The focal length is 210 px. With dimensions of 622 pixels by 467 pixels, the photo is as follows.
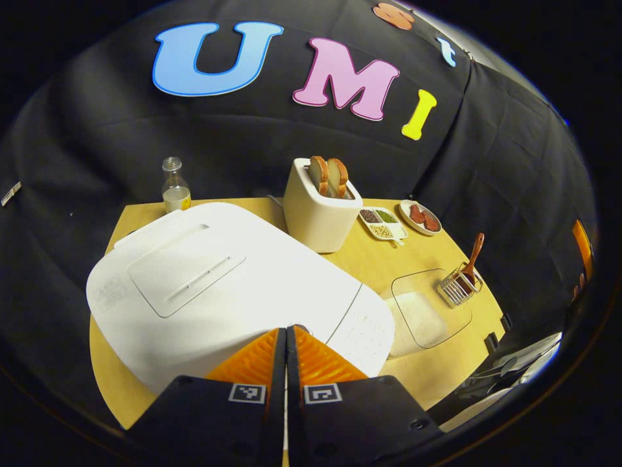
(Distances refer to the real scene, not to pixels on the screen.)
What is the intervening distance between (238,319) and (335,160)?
1.261 ft

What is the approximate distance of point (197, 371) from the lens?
0.317 ft

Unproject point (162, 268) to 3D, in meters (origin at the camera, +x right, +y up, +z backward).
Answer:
(-0.136, -0.037, -0.154)

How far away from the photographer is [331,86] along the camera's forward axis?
45.7 centimetres

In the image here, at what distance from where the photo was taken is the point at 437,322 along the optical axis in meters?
0.420

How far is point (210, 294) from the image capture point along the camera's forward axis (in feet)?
0.492

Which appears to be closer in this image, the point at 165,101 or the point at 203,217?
the point at 203,217

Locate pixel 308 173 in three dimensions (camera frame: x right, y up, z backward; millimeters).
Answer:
(-4, 151, -442)

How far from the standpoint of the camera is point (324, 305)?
17.2 centimetres

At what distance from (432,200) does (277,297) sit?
1.004 m

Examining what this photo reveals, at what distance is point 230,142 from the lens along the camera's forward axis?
0.485m

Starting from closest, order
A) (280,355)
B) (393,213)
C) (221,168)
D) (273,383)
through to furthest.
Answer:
(273,383) < (280,355) < (221,168) < (393,213)

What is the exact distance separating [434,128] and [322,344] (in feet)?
3.443

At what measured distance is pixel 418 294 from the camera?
0.474 metres

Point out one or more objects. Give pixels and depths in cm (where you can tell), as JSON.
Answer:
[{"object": "clear rice container", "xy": [428, 311]}, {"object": "counter", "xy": [360, 259], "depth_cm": 50.6}]

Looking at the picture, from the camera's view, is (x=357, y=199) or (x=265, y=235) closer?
(x=265, y=235)

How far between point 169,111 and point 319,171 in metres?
0.410

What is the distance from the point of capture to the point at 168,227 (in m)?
0.194
